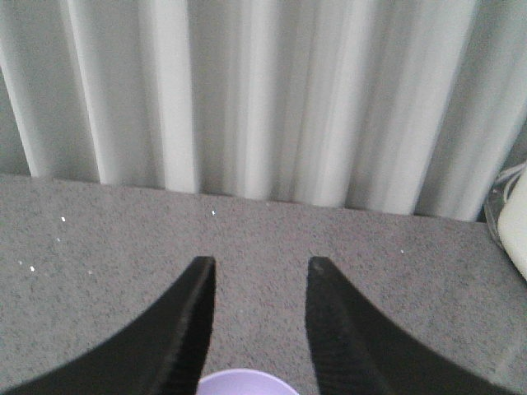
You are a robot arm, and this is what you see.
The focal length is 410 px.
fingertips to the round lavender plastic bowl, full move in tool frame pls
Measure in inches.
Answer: left by 1.0 inches / down by 9.0 inches / forward by 7.2 inches
